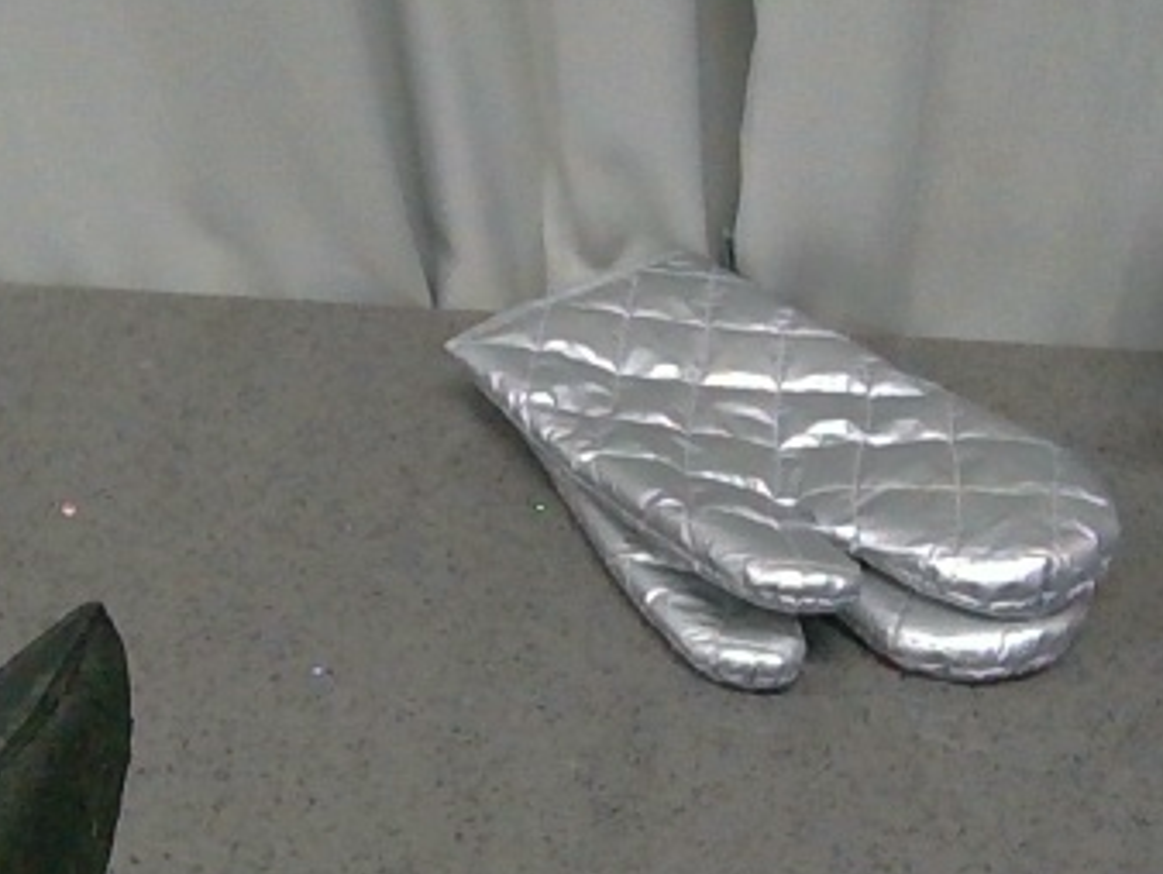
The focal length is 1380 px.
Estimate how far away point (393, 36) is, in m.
0.635
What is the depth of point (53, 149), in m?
0.671
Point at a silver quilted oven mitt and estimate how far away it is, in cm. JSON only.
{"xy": [744, 435], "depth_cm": 56.6}
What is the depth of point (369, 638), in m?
0.504
